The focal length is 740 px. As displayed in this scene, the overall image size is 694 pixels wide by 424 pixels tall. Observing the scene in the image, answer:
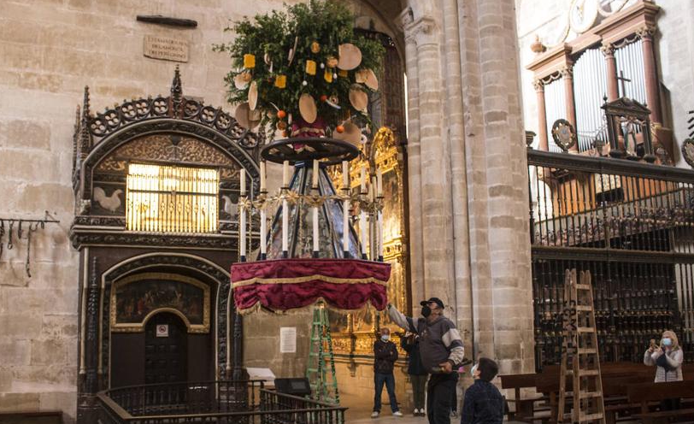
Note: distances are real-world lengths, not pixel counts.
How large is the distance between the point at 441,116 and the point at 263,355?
5.72m

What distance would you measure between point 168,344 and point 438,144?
6362mm

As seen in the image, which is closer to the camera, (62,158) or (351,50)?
(351,50)

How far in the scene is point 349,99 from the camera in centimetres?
680

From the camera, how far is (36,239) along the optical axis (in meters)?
10.8

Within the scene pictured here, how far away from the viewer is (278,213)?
6577 mm

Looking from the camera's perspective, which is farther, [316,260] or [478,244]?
[478,244]

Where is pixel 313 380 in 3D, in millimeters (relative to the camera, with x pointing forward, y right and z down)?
(12313, -564, 2808)

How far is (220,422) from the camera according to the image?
7.59m

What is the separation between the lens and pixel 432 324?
771 cm

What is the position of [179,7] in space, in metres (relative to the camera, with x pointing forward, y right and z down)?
(12.40, -2.86, -3.48)

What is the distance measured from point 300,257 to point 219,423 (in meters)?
2.40

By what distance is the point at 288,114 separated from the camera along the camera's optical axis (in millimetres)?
6642

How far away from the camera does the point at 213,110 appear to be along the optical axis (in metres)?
11.1

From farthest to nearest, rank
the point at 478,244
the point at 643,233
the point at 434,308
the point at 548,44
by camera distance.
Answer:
the point at 548,44 → the point at 643,233 → the point at 478,244 → the point at 434,308

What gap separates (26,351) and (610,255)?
1095cm

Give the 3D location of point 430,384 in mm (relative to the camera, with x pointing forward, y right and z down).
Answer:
(7676, 857, 1775)

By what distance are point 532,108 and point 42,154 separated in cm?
1765

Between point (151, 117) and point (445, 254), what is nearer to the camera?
point (151, 117)

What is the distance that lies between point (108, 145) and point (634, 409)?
27.2ft

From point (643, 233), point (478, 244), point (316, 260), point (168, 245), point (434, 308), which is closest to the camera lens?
point (316, 260)

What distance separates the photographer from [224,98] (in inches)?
491

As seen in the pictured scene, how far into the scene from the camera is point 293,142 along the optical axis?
6.27 metres
